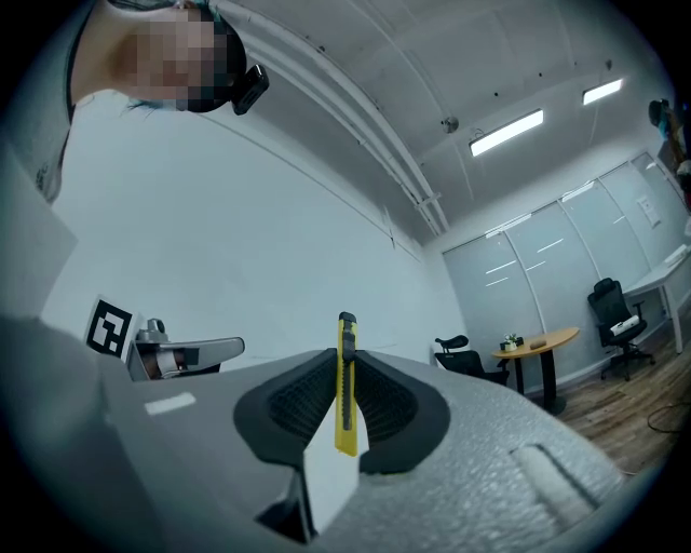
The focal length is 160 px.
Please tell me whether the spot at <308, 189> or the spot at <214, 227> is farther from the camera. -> spot at <308, 189>
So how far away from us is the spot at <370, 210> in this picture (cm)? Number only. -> 159.9
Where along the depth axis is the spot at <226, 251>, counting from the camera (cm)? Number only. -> 49.7
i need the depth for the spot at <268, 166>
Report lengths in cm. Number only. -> 76.6
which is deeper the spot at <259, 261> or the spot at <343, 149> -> spot at <343, 149>
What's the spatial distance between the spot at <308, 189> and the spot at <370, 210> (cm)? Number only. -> 81.7
